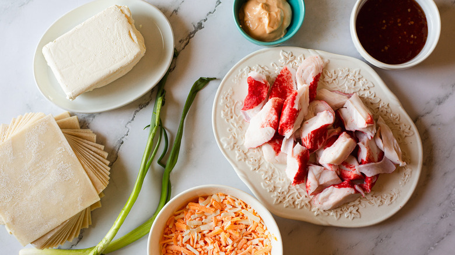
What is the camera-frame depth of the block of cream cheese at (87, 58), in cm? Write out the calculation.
Edges: (54, 77), (139, 31)
Physical span parallel to the image plane ≈ 11.9 cm
Span in pixels = √((139 − 54)² + (77 − 31)²) = 97 px
Focal length ≈ 570 px
Depth = focal length × physical span / span in pixels = 570 × 11.9 / 97 = 69.9 cm
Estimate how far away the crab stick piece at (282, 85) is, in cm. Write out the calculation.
Edges: (287, 66), (269, 100)
Physical span parallel to the image plane ≈ 4.8 cm
Span in pixels = √((287 − 269)² + (100 − 66)²) = 38 px
Depth = focal length × physical span / span in pixels = 570 × 4.8 / 38 = 72.0 cm
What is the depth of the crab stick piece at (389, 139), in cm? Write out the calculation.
Edges: (378, 117), (404, 165)
Physical span parallel to the image plane ≈ 6.7 cm
Span in pixels = √((404 − 378)² + (165 − 117)²) = 55 px
Depth = focal length × physical span / span in pixels = 570 × 6.7 / 55 = 69.4 cm
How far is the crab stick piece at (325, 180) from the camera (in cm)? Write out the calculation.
Edges: (306, 181), (341, 181)
Physical span parallel to the image plane ≈ 4.3 cm
Span in pixels = 341 − 306 = 35 px
Depth = focal length × physical span / span in pixels = 570 × 4.3 / 35 = 70.0 cm
